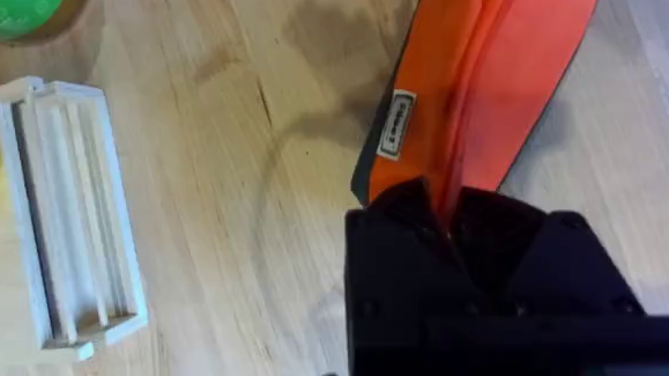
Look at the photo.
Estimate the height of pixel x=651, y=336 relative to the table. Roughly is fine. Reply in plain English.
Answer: It's 20 cm up.
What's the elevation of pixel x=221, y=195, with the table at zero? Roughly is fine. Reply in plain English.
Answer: Its height is 0 cm.
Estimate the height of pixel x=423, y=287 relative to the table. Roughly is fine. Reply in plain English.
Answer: It's 19 cm up.
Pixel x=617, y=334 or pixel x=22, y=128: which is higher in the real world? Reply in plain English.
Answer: Pixel x=617, y=334 is higher.
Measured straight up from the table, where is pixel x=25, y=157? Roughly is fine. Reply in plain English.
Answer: Its height is 5 cm.
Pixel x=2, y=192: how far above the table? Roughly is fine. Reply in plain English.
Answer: It's 6 cm up.
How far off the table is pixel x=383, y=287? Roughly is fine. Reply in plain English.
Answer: It's 19 cm up.
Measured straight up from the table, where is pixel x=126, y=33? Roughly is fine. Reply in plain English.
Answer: It's 0 cm up.
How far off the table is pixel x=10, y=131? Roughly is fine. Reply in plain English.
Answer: Its height is 5 cm.
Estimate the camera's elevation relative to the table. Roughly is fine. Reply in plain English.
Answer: The camera is at 28 cm.
